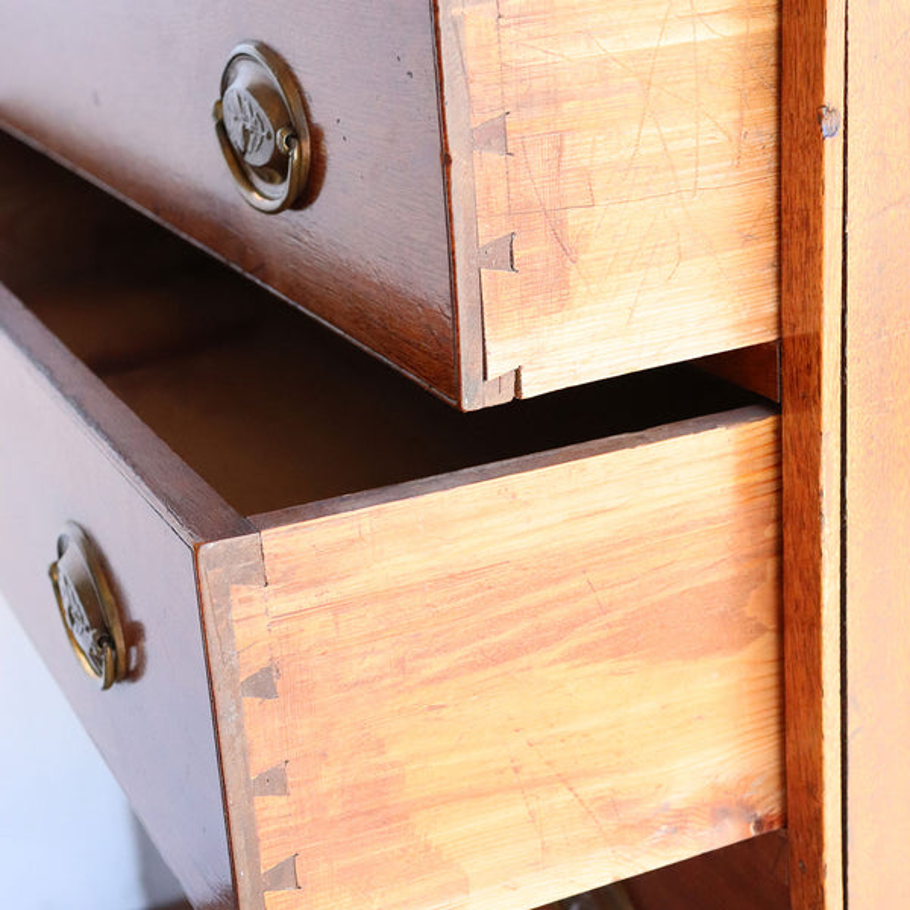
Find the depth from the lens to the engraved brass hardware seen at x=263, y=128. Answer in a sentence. The distance from the camera to the engraved brass hardware seen at x=263, y=128 comes out to 68.6 centimeters.
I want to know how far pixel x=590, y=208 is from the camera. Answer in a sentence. From the viewpoint of this photo, pixel x=590, y=208 is 63.0 centimeters away.
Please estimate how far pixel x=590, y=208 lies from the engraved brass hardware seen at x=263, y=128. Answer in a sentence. The direct distance between pixel x=590, y=208 and the engraved brass hardware seen at x=263, y=128 works out to 12.1 centimeters.
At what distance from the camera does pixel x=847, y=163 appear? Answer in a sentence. Relative to the camera, pixel x=847, y=163 sits at a depth of 65.6 centimeters.
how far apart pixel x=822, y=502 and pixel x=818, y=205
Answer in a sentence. Measured in 3D, the distance from pixel x=822, y=502 to pixel x=818, y=205 is 9.7 centimeters.
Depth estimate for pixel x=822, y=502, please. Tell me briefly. Along the camera's viewing axis, pixel x=822, y=502 is 68.5 centimeters out.
